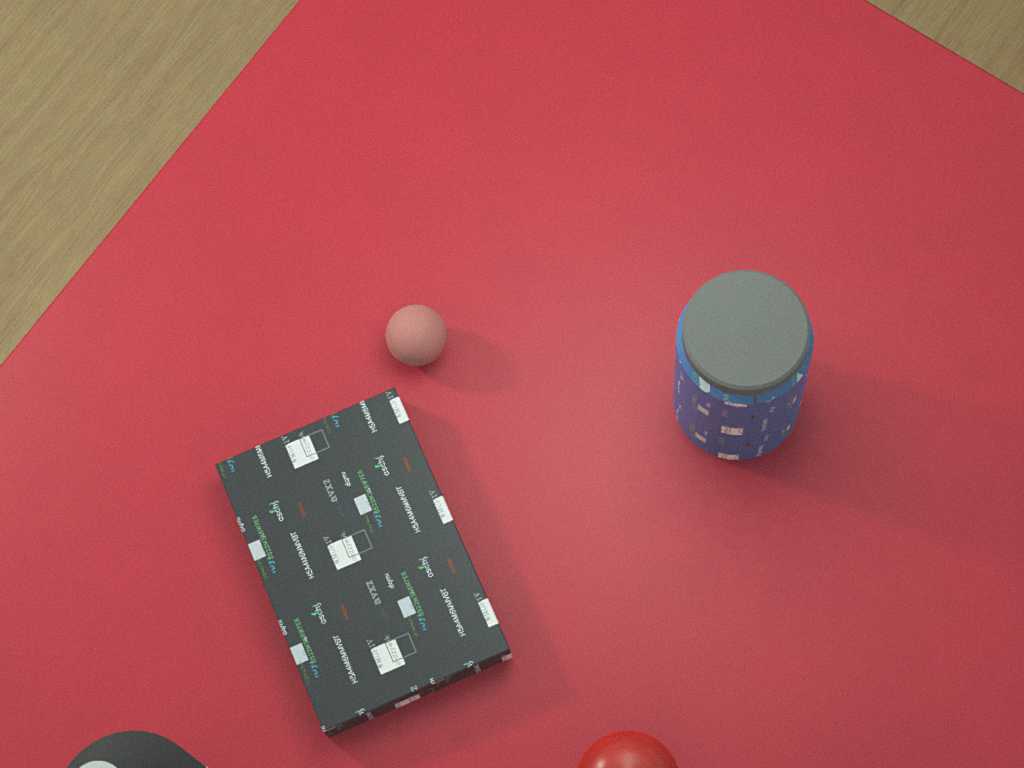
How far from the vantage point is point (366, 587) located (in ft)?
4.805

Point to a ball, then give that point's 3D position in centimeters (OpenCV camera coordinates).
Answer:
[416,335], at (-6.6, -3.4, 150.6)

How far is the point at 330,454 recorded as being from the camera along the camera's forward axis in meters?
1.496

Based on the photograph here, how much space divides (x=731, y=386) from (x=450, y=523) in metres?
0.229

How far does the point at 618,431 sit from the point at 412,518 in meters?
0.159

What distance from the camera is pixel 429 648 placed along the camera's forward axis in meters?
1.449

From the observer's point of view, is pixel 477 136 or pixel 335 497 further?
pixel 477 136

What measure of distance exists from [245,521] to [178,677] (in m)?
0.115

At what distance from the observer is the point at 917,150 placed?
5.163 ft

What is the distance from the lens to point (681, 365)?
1.396 meters

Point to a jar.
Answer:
(741, 364)

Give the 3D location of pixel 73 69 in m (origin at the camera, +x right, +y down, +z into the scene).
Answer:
(-0.541, -0.388, 2.687)

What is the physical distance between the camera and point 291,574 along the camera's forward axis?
1470 millimetres

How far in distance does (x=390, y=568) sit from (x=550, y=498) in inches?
4.88

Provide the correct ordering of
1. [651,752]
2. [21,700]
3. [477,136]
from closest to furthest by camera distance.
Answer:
[651,752], [21,700], [477,136]

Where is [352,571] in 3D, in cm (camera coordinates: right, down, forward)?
(-10.8, 12.6, 146.9)

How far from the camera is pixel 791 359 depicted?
1.370 m

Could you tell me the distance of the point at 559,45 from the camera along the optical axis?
5.302ft
